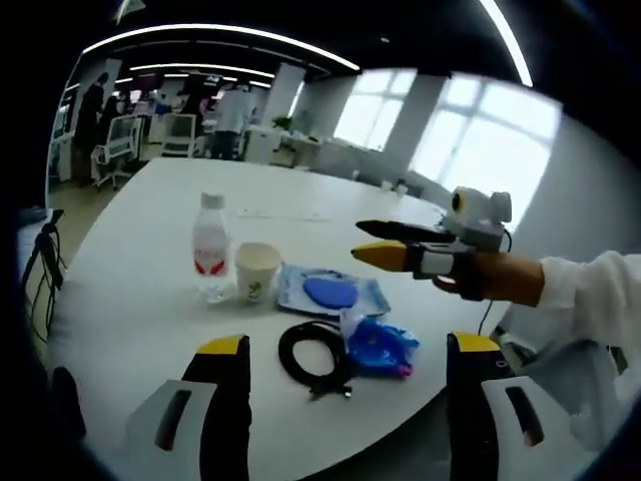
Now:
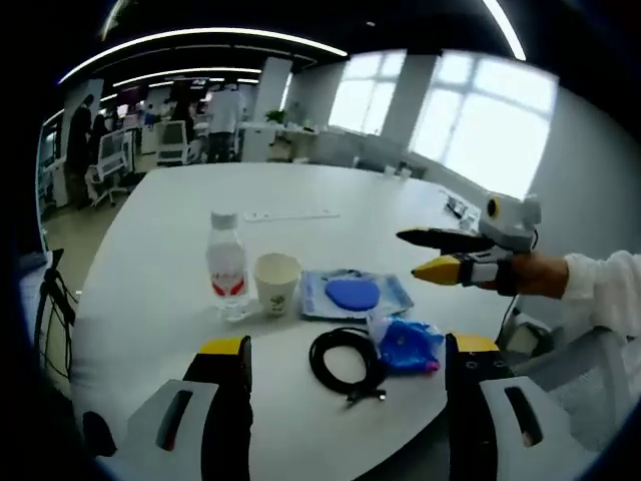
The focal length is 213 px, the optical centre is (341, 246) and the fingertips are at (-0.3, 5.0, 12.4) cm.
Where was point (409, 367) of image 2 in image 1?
[379, 367]
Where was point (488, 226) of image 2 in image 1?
[451, 221]
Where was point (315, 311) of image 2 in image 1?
[290, 303]
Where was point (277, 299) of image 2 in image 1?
[254, 285]
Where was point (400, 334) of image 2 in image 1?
[372, 334]
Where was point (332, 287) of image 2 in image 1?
[310, 283]
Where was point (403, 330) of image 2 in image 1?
[375, 331]
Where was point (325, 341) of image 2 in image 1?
[295, 332]
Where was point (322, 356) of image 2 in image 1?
[291, 346]
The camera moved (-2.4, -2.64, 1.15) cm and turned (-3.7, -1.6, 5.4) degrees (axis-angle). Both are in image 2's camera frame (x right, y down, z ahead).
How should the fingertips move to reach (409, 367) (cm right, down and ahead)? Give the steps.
Same point in image 1: (379, 367)
Lens distortion: too large to triangulate
Depth ≈ 27.2 cm
Right of the camera ≈ 10.2 cm
Down from the camera ≈ 18.2 cm
Offset = (right, down, depth) - fingertips = (10.2, 18.2, 27.2) - (-0.3, 5.0, 12.4) = (10.5, 13.2, 14.8) cm
Would the fingertips close on that exact spot? no
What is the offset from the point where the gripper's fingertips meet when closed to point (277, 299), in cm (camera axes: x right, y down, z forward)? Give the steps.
Same point in image 1: (254, 285)
Lens distortion: small
Corrected for the turn = (254, 285) rotated by (3.7, 1.6, -5.4) degrees = (265, 278)
Disparity in y = 278 - 299 = -21 px
Pixels from centre = 278 - 246 = 32 px
Depth = (focal length * move down - pixels from centre * move ahead) / disparity = (213 * (-2.64) - 32 * 1.15) / (-21) = (-562.32 - 36.8) / (-21) = -599.12 / (-21) = 28.5 cm
Right of the camera ≈ -9.0 cm
Down from the camera ≈ 7.4 cm
Offset = (right, down, depth) - fingertips = (-9.0, 7.4, 28.5) - (-0.3, 5.0, 12.4) = (-8.7, 2.4, 16.1) cm
Would the fingertips close on that exact spot? no
